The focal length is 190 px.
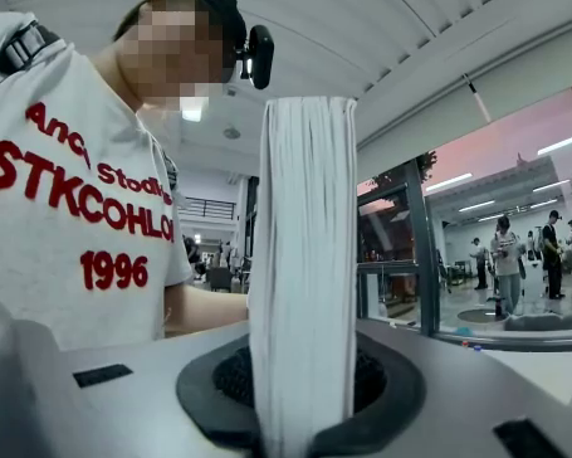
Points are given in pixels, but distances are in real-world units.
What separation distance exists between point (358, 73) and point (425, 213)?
1.594 m

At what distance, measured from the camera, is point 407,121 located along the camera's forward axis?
159.8 cm

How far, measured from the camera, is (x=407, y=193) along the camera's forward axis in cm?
168.9

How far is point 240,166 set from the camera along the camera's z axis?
3.320 m

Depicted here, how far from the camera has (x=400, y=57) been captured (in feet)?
4.044

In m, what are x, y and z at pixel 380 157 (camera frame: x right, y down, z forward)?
(1.091, -0.830, 1.957)

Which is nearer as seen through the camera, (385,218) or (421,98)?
(421,98)

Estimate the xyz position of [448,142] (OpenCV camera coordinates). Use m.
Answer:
(1.420, -0.759, 1.230)

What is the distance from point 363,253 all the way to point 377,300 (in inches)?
31.23

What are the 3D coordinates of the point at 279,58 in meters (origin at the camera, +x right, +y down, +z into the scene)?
(-0.101, -1.629, 1.441)

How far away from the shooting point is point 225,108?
2110 millimetres

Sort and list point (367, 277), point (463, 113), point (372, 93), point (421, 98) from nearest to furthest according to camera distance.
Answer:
point (463, 113), point (421, 98), point (372, 93), point (367, 277)

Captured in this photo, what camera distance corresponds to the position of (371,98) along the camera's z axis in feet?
5.507

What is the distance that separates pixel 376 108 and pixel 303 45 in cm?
99.8

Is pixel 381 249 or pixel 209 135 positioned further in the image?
pixel 209 135

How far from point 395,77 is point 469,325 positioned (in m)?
2.741

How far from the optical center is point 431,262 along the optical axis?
1.473 meters

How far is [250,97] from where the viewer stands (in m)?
1.943

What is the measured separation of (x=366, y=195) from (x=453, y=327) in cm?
183.1

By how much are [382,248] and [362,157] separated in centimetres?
117.7

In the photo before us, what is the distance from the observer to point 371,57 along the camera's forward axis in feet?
4.297

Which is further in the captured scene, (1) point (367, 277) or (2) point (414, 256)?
(1) point (367, 277)

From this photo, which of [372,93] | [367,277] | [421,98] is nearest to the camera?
[421,98]
